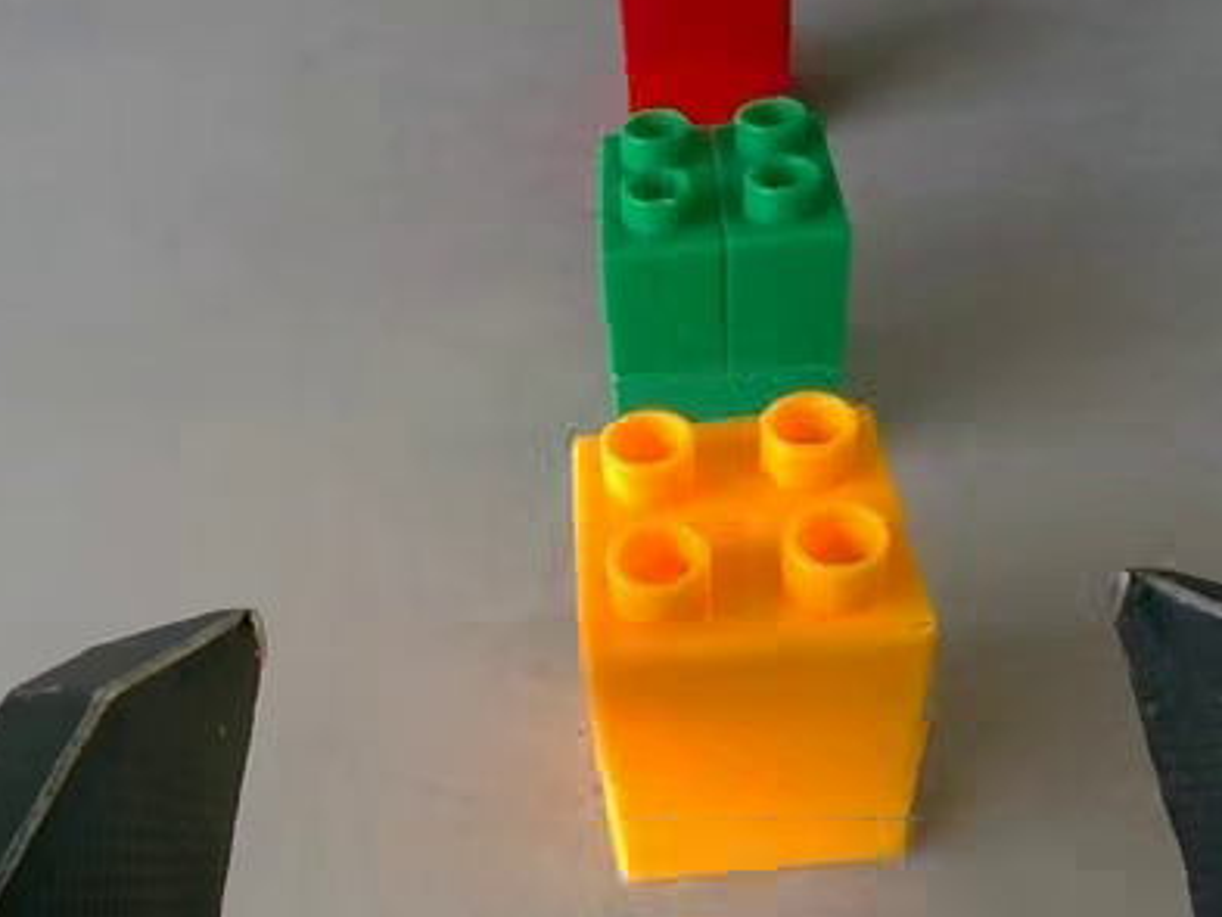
- Would you mind estimating how wide the green cube at x=657, y=166 is? (Unit: centimetres) Just the number.
= 1.5
